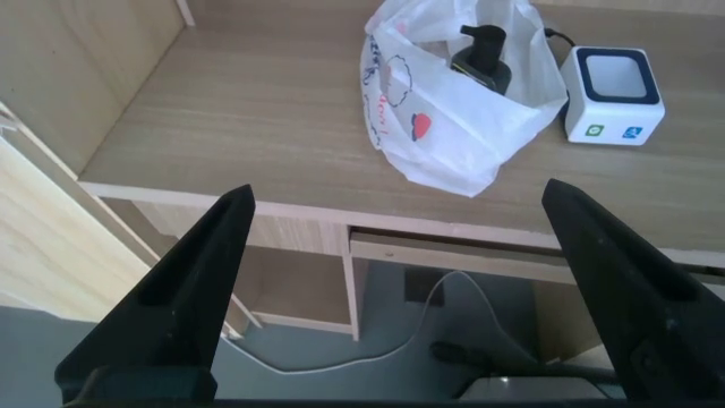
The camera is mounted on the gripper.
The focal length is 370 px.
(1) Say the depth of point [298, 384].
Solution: 934 mm
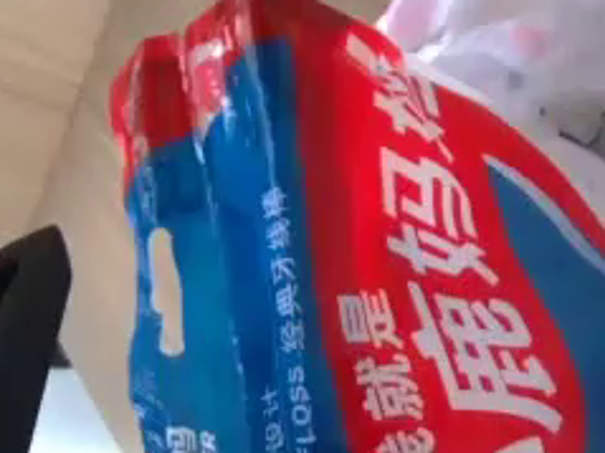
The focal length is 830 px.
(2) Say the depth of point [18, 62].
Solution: 539 mm
